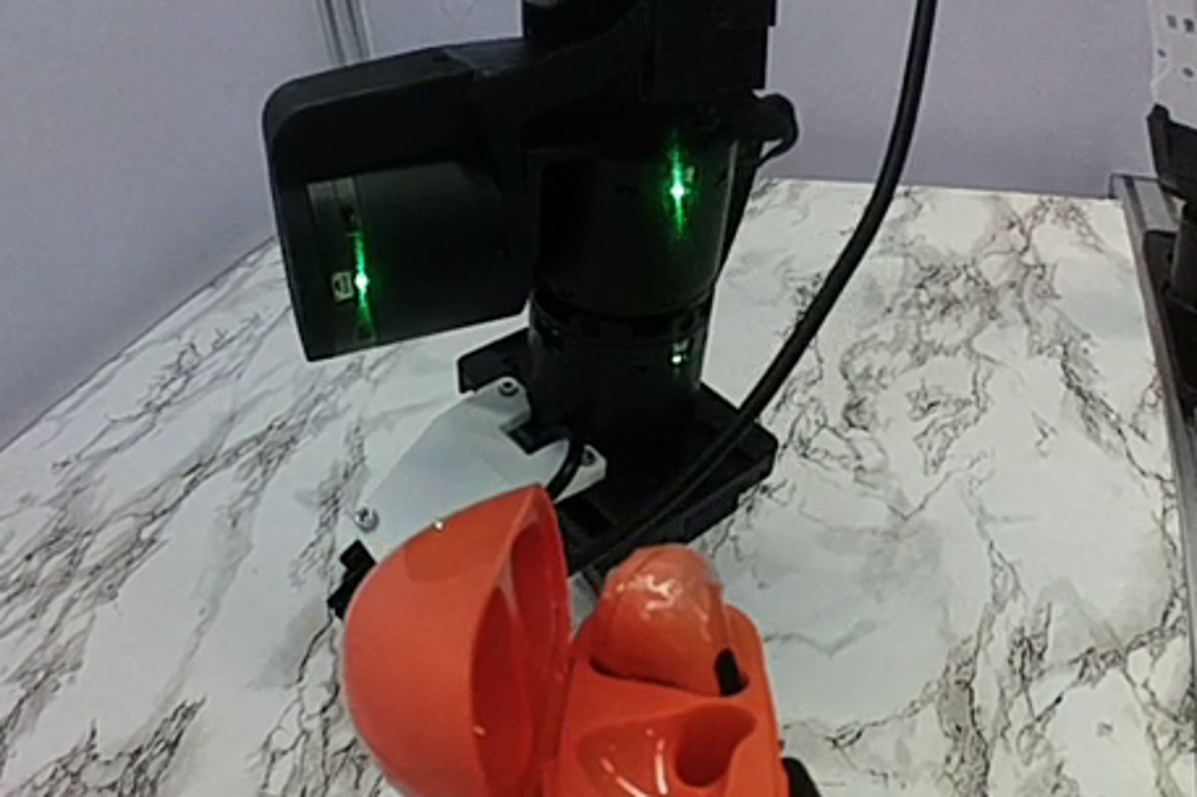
To get the earbud near (x=661, y=622) over to the lid near (x=459, y=622), would it have to go right or left in the image?

left

Is the earbud near (x=661, y=622) less than 30 mm wide from edge to edge? Reply YES or NO.

YES

Please state how far the red charging case near (x=488, y=714) has to travel left/right, up/down and forward/back, in directions relative to the camera, to get to the lid near (x=459, y=622). Use mm.

left 2 mm / up 7 mm / forward 2 mm

